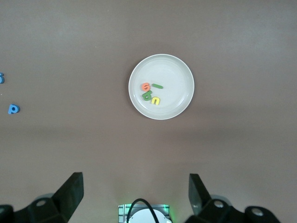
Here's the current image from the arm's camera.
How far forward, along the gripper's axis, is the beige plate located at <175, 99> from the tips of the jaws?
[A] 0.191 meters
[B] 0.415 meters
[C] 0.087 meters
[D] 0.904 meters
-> B
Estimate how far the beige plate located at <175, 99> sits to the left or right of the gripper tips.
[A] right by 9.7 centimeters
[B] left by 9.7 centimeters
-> A
